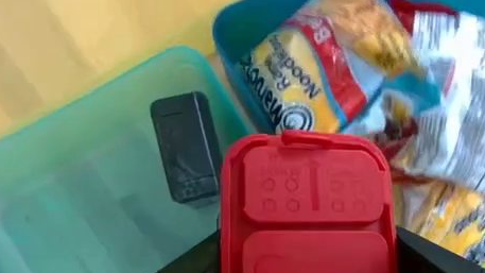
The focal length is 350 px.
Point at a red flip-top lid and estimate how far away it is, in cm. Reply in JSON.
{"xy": [310, 262], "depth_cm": 8.7}
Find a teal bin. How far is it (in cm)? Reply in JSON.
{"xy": [40, 200], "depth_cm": 24.8}
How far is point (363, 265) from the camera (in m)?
0.089
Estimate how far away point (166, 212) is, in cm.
26.0
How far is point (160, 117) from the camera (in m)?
0.187
